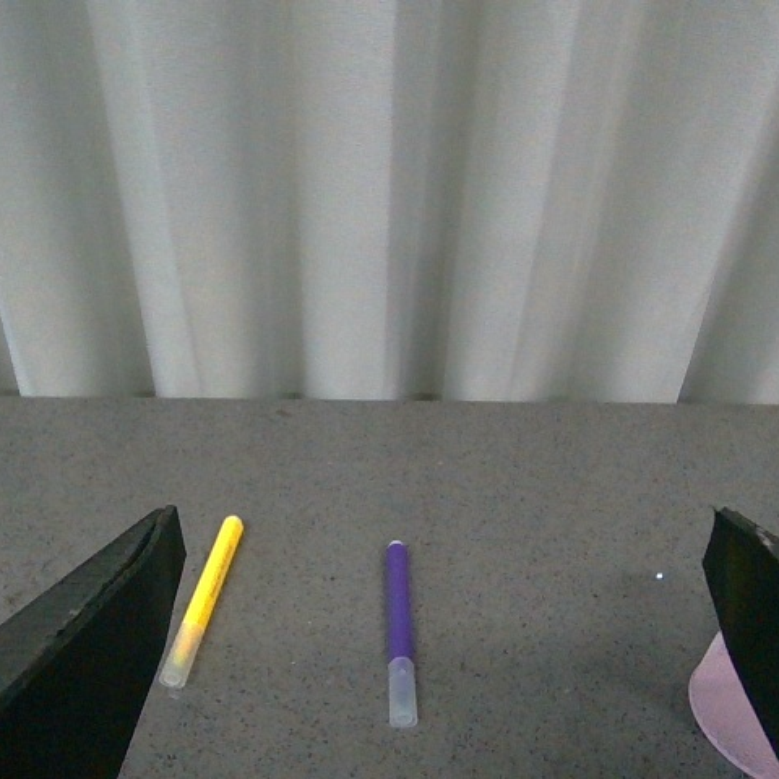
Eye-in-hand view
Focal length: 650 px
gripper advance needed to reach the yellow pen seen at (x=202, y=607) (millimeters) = 208
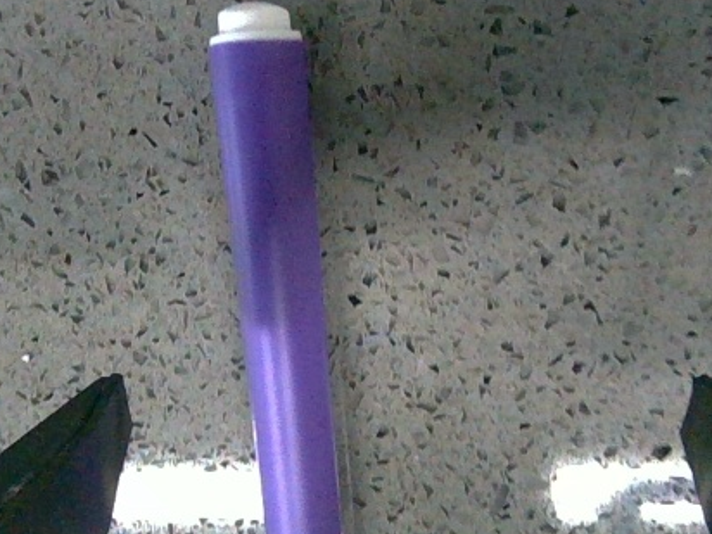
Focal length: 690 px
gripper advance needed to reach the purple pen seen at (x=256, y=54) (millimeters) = 30
